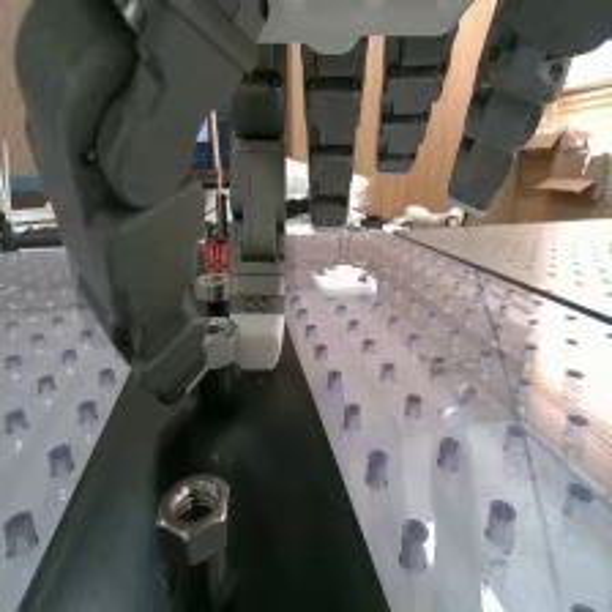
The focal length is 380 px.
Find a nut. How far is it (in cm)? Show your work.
Position in the image: (195, 512)
Edge pixels: (157, 520), (225, 520)
Size in pixels = 225 - 157 = 68 px
Actual size ≈ 1.2 cm
Distance from the camera = focal length × actual size / size in pixels = 380 × 1.2 / 68 = 6.7 cm
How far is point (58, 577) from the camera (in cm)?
7.4
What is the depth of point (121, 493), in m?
0.093
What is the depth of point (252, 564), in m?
0.076
